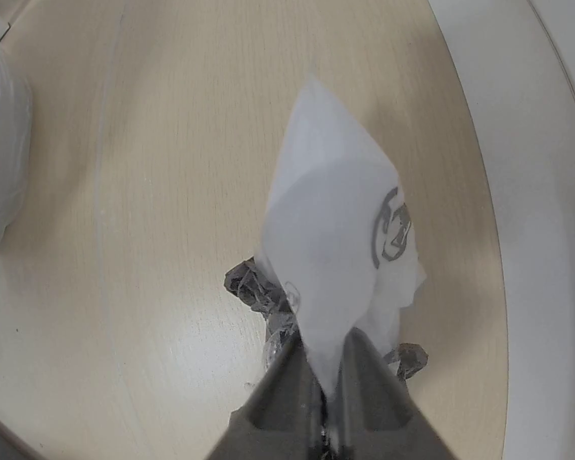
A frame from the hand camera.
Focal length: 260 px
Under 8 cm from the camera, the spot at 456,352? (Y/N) N
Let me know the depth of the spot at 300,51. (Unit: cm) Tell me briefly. Measured from the camera, the spot at 300,51 is 14.7 cm away.
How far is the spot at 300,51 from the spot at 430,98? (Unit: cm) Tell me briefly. Between the spot at 300,51 and the spot at 430,98, the distance is 9.2 cm.
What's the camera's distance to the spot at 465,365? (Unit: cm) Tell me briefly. From where the picture was taken, the spot at 465,365 is about 13.5 cm away.
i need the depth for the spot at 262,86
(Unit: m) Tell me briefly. Along the camera's viewing axis, the spot at 262,86 is 0.149 m out.
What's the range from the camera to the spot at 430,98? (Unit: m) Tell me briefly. The spot at 430,98 appears at a camera distance of 0.139 m.
